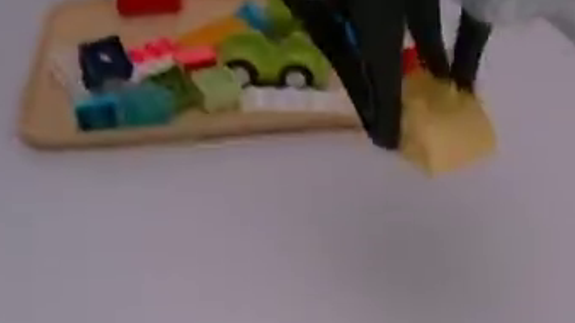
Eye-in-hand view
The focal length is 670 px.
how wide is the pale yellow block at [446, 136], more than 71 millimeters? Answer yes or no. no
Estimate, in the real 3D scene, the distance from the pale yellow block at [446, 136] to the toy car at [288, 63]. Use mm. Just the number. 322
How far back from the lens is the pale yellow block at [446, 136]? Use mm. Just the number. 265
